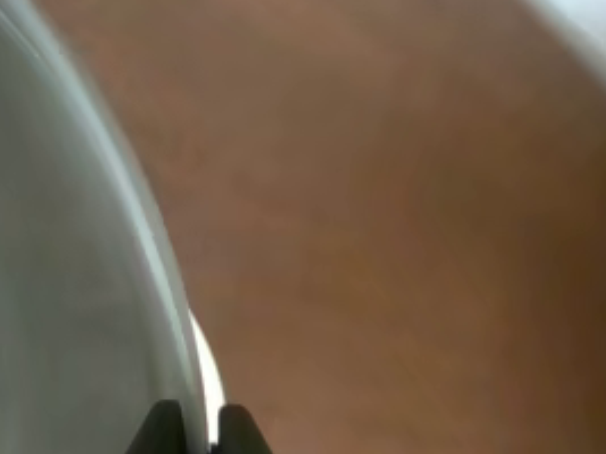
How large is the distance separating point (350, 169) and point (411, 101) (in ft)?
0.286

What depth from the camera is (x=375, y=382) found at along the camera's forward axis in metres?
0.471

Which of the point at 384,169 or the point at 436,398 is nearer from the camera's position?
the point at 384,169

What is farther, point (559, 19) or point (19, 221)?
point (559, 19)

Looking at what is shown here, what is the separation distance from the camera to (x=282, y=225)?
403 millimetres

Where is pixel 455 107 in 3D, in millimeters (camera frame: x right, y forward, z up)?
(108, 551, 87)

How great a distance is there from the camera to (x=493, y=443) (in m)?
0.592

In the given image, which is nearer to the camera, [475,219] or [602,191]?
[475,219]

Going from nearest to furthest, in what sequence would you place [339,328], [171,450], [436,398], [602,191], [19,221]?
[171,450] < [19,221] < [339,328] < [436,398] < [602,191]

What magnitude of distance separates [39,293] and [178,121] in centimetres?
23.5

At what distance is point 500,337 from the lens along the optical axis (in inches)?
23.78

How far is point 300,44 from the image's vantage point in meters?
0.415

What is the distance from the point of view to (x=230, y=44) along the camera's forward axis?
1.217 ft

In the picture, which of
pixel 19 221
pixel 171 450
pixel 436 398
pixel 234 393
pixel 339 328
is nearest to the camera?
pixel 171 450

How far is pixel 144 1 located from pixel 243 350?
18.0 centimetres

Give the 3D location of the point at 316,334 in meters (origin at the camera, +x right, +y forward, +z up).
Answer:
(0.006, 0.426, -0.060)

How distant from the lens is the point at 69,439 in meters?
0.113

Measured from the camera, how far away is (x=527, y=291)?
0.642 m

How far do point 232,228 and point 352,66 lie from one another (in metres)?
0.143

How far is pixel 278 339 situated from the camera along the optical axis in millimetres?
400

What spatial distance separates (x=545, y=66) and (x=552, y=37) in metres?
0.043

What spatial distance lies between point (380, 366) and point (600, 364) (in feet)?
1.243

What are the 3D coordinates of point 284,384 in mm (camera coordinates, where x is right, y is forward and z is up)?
(-11, 405, -84)
